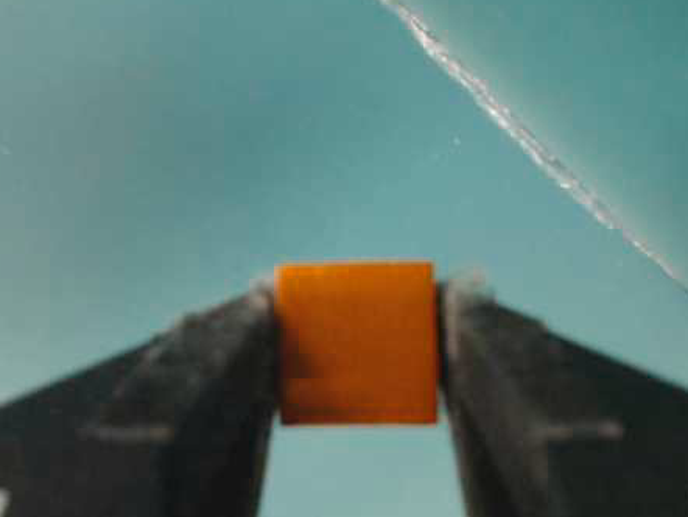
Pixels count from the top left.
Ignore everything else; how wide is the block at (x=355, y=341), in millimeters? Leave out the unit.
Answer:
22
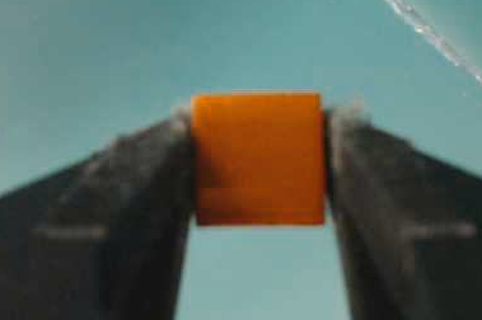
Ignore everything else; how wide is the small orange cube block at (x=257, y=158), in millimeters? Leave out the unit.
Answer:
22
